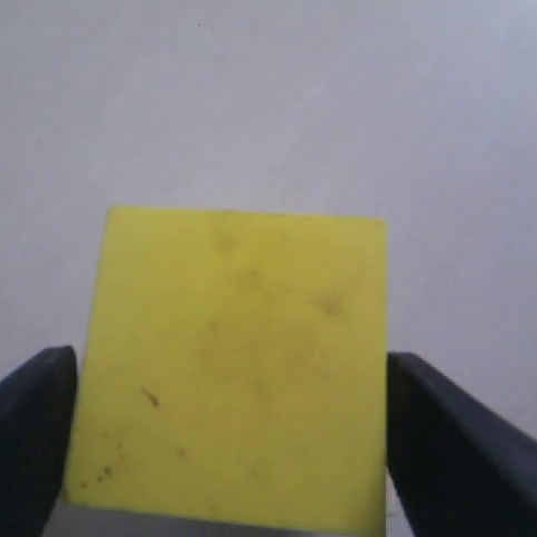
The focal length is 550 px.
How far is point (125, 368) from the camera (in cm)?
10.2
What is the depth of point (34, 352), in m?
0.252
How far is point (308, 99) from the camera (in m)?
0.276
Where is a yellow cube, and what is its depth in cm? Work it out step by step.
Position in the image: (233, 397)
Opposite edges: (84, 362), (385, 377)
Size in the image = √((385 - 84)² + (377 - 362)²) = 301 px
Actual size ≈ 5.5 cm
Distance = focal length · actual size / size in the image = 550 · 5.5 / 301 = 10.0 cm
